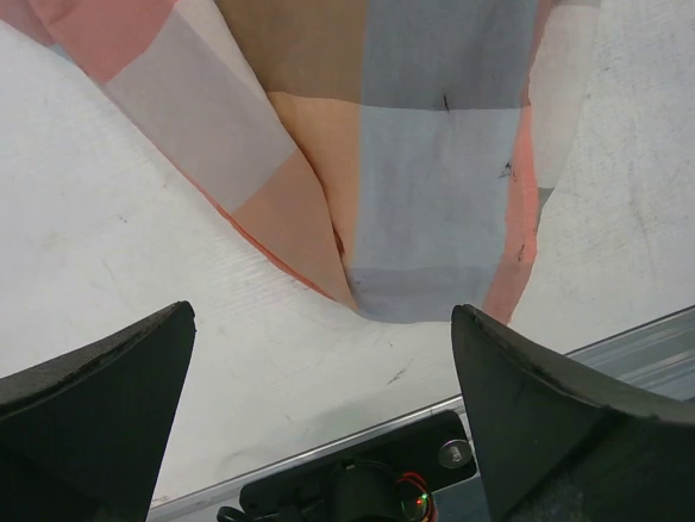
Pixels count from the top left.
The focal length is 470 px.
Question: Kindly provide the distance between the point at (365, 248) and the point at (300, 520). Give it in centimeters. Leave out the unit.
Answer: 26.2

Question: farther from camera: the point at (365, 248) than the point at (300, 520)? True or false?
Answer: False

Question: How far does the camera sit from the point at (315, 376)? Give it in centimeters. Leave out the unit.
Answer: 36.6

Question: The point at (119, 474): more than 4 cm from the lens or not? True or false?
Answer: True

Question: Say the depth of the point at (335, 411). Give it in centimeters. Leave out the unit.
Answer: 37.8

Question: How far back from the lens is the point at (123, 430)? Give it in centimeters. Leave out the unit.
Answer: 10.0

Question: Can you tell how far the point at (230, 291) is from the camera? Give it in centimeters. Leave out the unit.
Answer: 33.5

